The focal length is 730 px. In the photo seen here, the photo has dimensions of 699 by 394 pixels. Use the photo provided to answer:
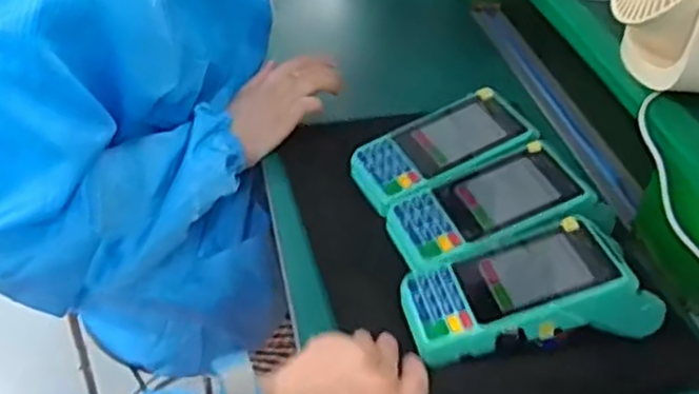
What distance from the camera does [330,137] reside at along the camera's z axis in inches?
26.12

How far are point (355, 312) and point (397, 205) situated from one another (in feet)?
0.328

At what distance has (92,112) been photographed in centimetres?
53.0

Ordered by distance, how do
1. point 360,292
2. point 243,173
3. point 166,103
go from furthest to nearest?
point 243,173 > point 166,103 > point 360,292

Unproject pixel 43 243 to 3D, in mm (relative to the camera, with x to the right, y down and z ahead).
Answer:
(-231, 35, 549)

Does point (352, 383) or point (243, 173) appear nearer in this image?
point (352, 383)

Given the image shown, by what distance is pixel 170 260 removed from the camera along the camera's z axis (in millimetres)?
671

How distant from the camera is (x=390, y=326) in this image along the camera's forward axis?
512 mm

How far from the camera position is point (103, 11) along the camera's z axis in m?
0.520

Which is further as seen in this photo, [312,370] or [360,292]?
[360,292]

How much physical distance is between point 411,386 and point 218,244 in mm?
312

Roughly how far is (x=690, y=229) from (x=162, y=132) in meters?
0.433

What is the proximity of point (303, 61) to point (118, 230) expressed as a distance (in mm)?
238

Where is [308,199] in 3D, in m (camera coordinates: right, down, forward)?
(-0.036, 0.002, 0.646)

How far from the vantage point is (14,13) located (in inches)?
19.35

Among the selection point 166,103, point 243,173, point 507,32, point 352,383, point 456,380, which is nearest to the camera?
point 352,383

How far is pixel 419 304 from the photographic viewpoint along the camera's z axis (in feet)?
1.674

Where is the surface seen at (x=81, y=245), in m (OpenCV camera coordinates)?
(-0.208, 0.038, 0.565)

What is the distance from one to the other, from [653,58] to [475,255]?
0.233 metres

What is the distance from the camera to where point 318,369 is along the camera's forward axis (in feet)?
1.385

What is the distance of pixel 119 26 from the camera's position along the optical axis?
535 mm

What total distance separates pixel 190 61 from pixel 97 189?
0.440ft

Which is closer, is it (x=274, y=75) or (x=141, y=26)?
(x=141, y=26)
